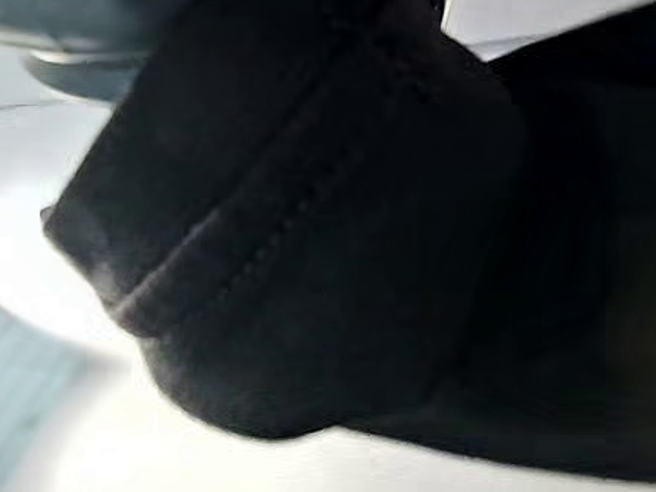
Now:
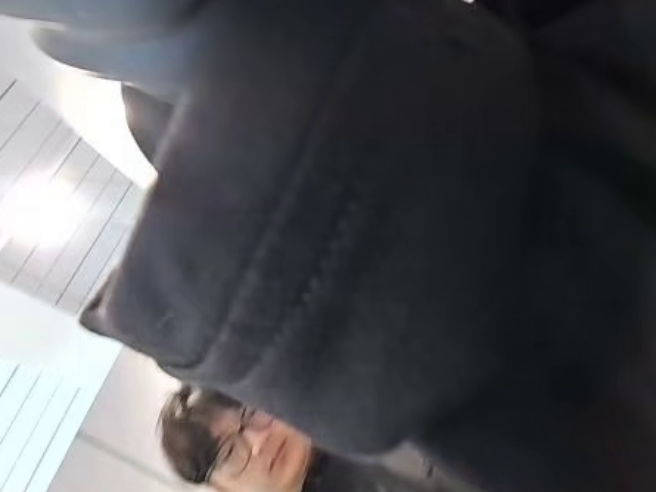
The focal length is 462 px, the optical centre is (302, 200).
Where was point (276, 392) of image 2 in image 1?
moved
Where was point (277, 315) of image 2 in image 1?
moved
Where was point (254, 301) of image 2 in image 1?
moved
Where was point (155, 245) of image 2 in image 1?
moved
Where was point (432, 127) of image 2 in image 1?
moved
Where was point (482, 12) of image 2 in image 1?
on the gripper
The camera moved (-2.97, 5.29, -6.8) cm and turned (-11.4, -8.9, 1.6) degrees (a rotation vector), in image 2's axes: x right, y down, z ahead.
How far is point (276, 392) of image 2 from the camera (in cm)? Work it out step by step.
Same point in image 1: it moved, so can't triangulate
Depth ≈ 6.9 cm
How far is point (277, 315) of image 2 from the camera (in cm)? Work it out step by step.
Same point in image 1: it moved, so can't triangulate
Depth ≈ 6.7 cm
